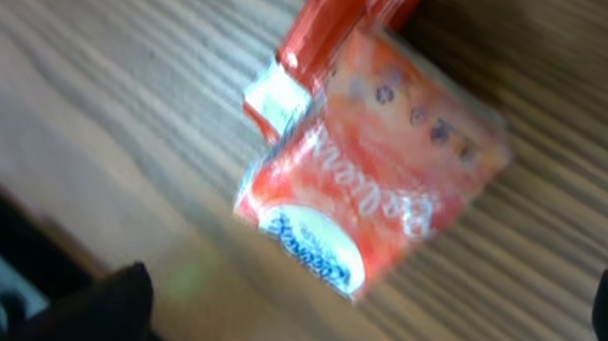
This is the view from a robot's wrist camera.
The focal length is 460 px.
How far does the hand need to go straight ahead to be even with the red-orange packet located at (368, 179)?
The red-orange packet located at (368, 179): 0.033 metres.

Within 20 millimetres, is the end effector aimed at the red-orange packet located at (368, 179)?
Yep

